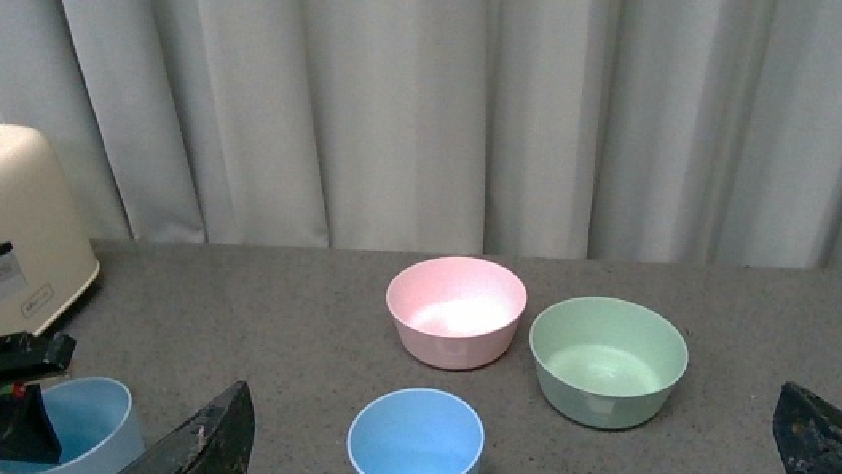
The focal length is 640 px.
I'd like to know the vertical offset, gripper frame, from my fingers' line to the cup at (413, 441). I need it in centimeters. Answer in JSON. Positive means down. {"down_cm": 23.8}
In gripper-forward terms, how far away is the cup at (413, 441) from the tips? I need it in centimeters. Answer in JSON. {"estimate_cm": 21.9}
Relative to where the hand is now, is the cup at (413, 441) left or right? Answer in JSON. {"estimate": "left"}
